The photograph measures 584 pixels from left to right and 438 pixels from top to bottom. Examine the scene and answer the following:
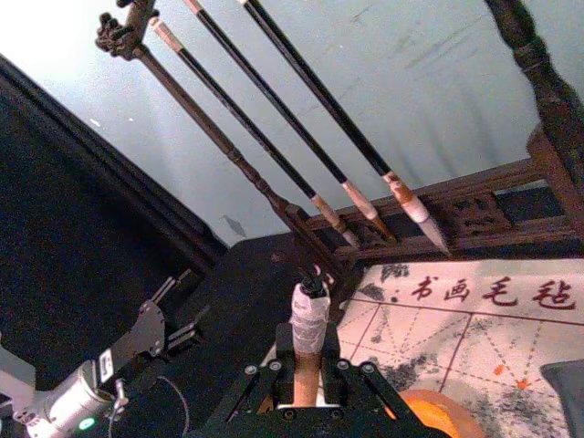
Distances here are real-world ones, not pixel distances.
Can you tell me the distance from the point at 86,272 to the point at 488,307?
0.883 m

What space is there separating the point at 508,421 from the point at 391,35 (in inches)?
11.53

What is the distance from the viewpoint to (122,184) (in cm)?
89.2

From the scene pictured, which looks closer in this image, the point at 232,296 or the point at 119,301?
the point at 232,296

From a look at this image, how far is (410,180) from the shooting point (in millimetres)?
419

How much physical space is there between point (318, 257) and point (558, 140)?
0.248m

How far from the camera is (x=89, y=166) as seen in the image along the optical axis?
0.881 metres

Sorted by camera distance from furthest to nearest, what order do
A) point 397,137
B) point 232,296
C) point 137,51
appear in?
point 232,296 > point 397,137 > point 137,51

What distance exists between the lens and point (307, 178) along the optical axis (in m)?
0.532

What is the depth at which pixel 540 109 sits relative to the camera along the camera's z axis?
0.167m

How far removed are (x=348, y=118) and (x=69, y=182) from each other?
2.840 feet

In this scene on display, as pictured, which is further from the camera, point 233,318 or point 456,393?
point 233,318

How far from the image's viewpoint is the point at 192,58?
0.266 m

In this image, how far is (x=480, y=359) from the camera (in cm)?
24.7

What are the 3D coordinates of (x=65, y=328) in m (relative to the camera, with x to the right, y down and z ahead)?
(-0.530, 0.259, 0.840)

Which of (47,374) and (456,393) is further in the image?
(47,374)

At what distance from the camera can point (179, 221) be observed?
3.042 ft

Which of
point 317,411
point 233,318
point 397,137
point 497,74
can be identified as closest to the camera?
point 317,411

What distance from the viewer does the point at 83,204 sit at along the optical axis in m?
0.880

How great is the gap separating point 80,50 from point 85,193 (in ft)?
1.231

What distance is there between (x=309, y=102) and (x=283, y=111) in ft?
0.571

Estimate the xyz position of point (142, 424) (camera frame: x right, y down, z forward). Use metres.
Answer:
(-0.279, 0.389, 0.674)

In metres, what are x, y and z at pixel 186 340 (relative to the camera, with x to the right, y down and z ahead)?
(-0.108, 0.127, 0.373)
